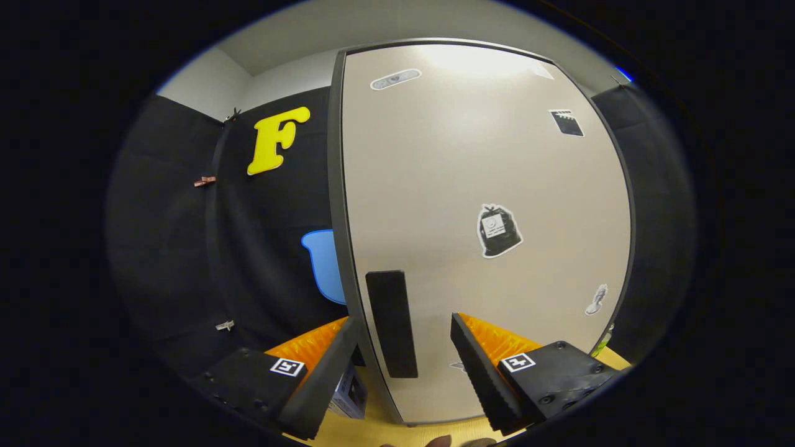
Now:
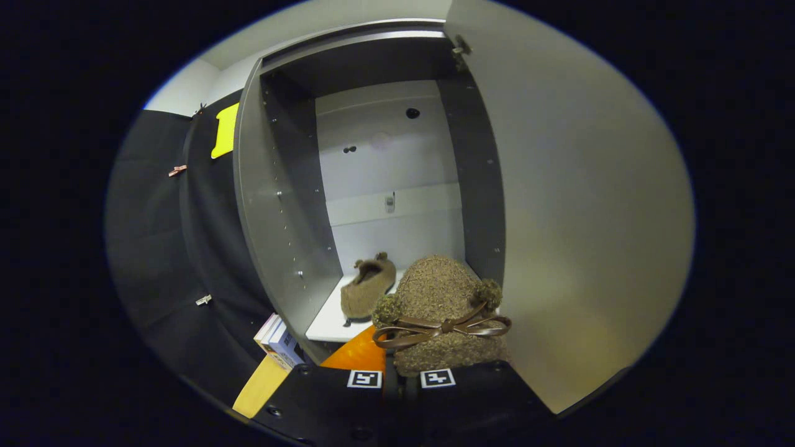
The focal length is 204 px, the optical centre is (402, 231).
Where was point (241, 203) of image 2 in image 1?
[358, 259]
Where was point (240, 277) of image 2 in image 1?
[273, 308]
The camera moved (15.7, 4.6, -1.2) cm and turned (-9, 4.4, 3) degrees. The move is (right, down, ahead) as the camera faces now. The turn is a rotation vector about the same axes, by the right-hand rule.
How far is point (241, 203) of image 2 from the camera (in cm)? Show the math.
Match in image 1: (358, 259)
Lens distortion: too large to triangulate
Depth by eye ≈ 20.8 cm
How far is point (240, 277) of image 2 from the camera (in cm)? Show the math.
Match in image 1: (273, 308)
Lens distortion: too large to triangulate
Depth by eye ≈ 62.6 cm
